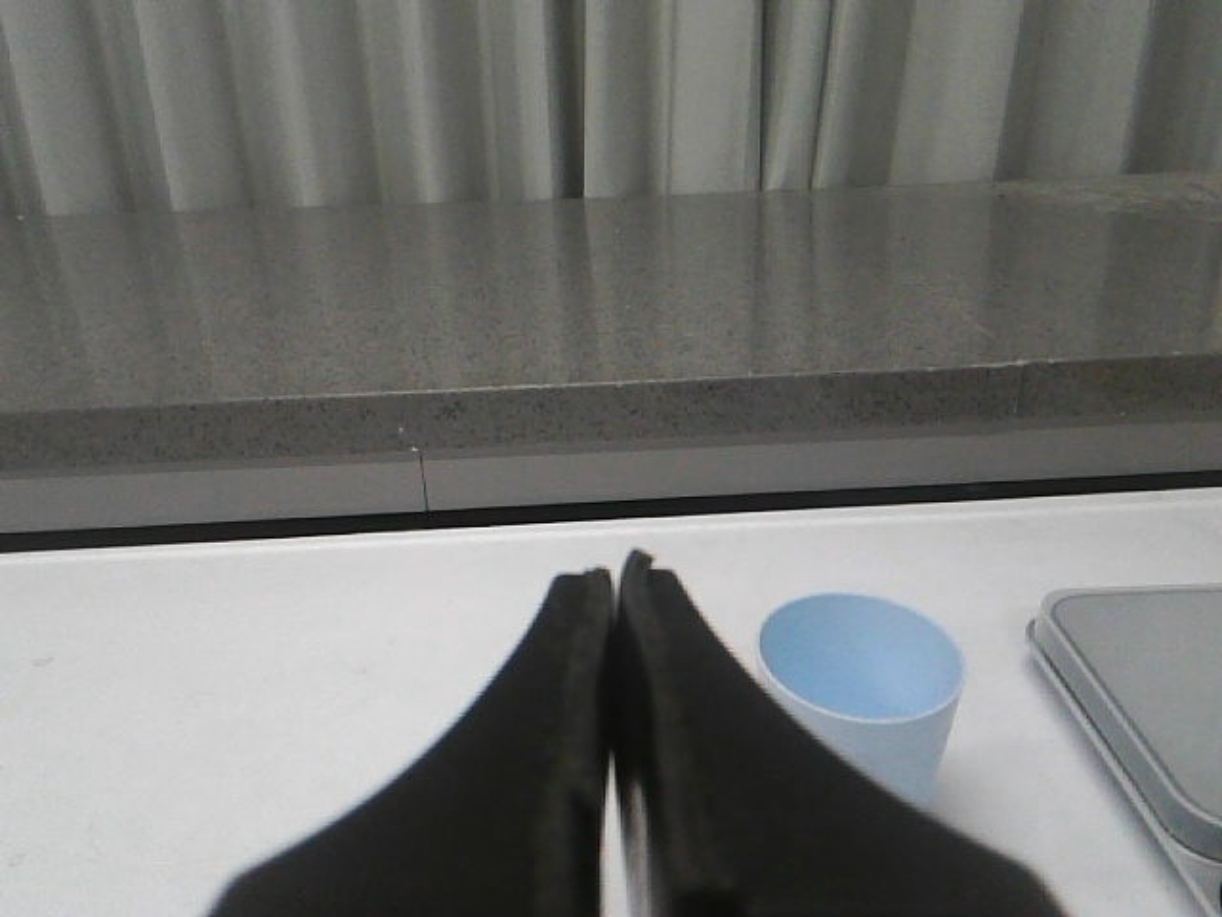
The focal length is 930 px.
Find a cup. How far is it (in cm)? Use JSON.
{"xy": [860, 667], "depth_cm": 39.2}
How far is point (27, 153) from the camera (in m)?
1.101
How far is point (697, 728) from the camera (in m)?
0.079
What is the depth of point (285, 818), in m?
0.389
